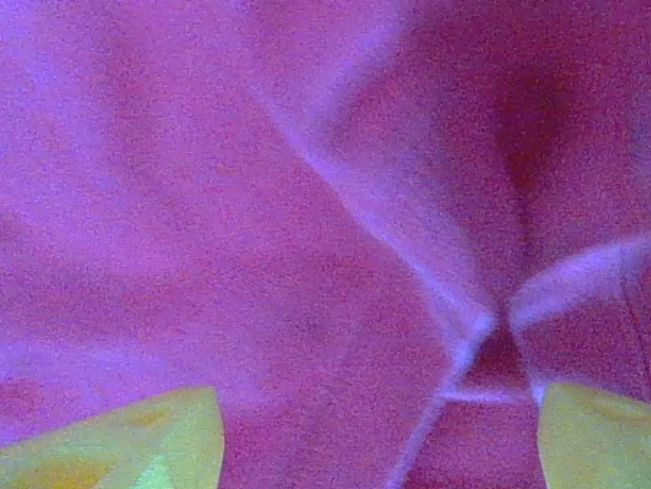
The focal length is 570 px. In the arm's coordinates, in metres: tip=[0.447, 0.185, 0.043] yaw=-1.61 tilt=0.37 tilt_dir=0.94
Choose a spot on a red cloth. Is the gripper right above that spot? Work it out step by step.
Red cloth: at (371, 143)
Spot straight below the gripper: (424, 325)
Gap right in the picture ≈ -0.011 m
Gap up in the picture ≈ 0.039 m
Picture right, in the arm's axes = (cos(yaw), sin(yaw)) = (cos(-1.61), sin(-1.61)) = (-0.039, -0.999)
Picture up, in the arm's axes = (-sin(yaw), cos(yaw)) = (0.999, -0.039)
Move = gap right × picture right + gap up × picture up = -0.011 × (-0.039, -0.999) + 0.039 × (0.999, -0.039) = (0.039, 0.009) m
New position = tip + move = (0.447, 0.185) + (0.039, 0.009) = (0.486, 0.194) m
Length of the move = √(0.039² + 0.009²) = 0.040 m
Lined up (within 0.02 m)? 0.040 ≥ 0.02, so no
